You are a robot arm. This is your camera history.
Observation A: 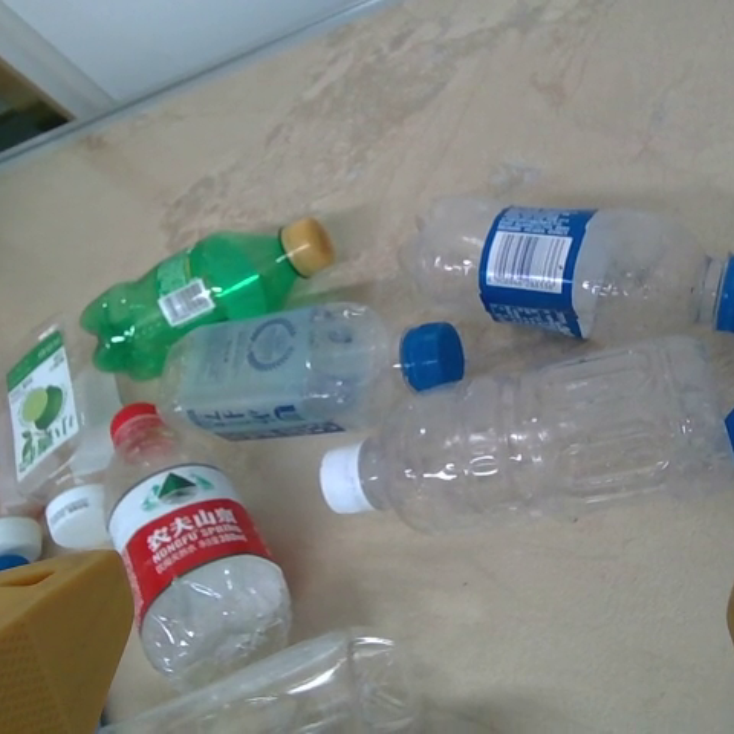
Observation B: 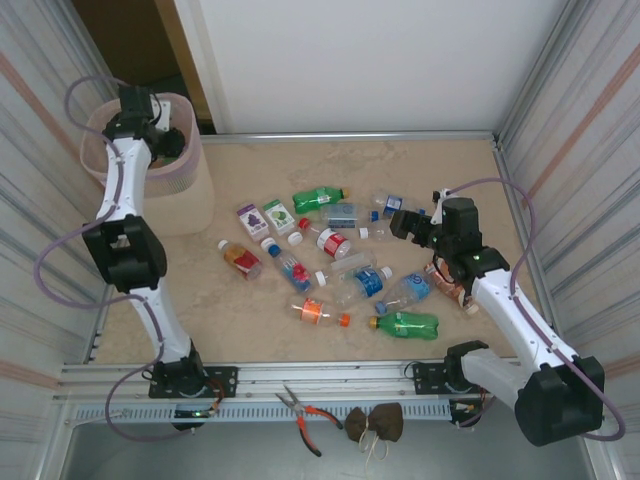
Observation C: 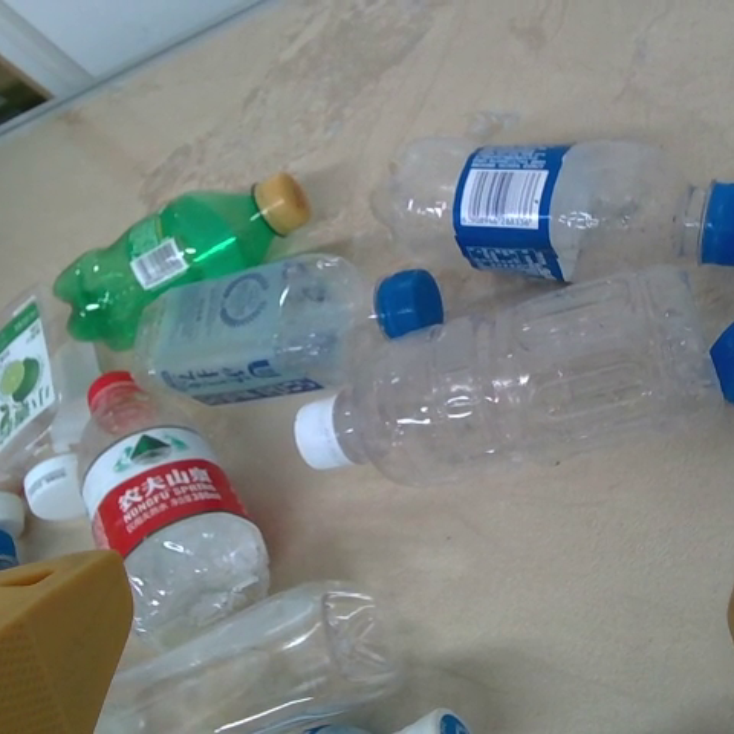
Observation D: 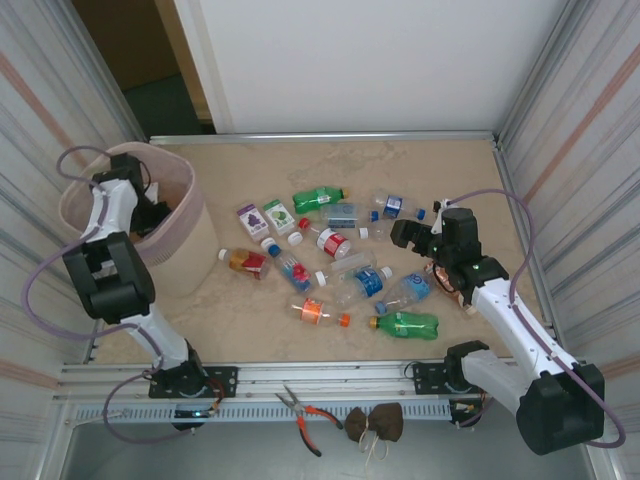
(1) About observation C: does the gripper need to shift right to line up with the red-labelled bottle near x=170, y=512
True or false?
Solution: False
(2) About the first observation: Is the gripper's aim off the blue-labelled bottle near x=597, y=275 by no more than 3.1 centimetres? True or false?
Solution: False
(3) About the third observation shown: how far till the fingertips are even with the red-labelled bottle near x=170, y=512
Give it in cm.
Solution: 12.0
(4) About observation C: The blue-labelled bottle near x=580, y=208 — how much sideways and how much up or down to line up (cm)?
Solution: right by 5.6, up by 2.3
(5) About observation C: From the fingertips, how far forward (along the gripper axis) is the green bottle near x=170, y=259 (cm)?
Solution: 24.4
